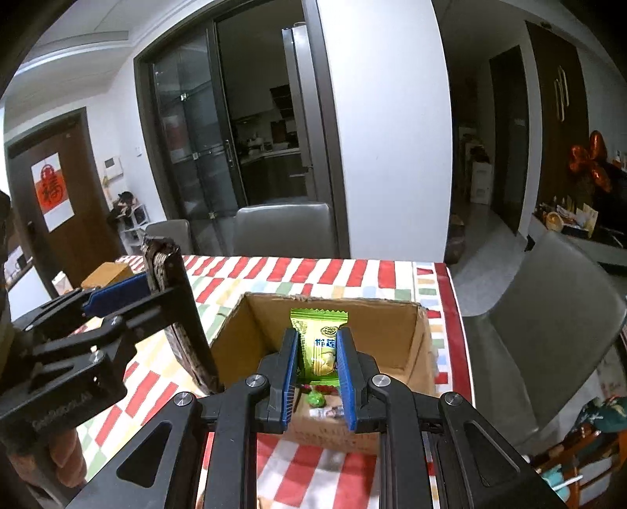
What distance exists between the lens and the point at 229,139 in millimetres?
1370

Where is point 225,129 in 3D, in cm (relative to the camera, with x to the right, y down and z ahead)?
(-60.8, -93.1, 133.1)

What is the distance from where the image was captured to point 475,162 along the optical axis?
2.447 metres

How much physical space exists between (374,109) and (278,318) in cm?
113.5

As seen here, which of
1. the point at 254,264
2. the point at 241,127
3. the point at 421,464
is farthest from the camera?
the point at 241,127

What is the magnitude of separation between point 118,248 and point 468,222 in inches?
146.17

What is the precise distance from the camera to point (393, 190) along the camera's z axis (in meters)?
1.211

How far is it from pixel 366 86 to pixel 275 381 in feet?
4.232

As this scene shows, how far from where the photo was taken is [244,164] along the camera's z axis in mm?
3058

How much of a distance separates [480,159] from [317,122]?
2.696 m

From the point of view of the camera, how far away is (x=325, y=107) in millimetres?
1043

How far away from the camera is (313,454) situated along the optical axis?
0.252 m

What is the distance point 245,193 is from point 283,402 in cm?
174.5

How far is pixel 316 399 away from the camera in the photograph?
0.990 ft

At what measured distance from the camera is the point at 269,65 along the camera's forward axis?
2.510 m

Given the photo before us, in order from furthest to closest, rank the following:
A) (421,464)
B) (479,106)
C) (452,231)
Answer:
(479,106)
(452,231)
(421,464)

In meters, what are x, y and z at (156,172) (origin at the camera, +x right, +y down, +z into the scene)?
(-1.345, -0.814, 1.583)

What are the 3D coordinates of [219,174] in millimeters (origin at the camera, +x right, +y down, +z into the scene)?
(-716, -699, 1574)

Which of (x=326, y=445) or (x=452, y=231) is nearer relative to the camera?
(x=326, y=445)

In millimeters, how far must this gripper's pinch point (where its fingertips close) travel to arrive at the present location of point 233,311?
195

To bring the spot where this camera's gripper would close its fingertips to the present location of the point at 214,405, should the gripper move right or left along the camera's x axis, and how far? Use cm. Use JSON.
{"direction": "left", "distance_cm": 3.5}

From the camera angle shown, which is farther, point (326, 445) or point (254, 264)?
point (254, 264)

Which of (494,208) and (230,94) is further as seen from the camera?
(230,94)

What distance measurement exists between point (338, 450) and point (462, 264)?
1878 mm

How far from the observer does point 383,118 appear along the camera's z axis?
100.0 cm

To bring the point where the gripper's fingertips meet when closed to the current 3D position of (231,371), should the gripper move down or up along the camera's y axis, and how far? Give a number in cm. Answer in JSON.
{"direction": "down", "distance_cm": 9.4}

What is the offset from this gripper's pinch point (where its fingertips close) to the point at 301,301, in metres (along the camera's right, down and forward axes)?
(-0.021, 0.002, 0.168)
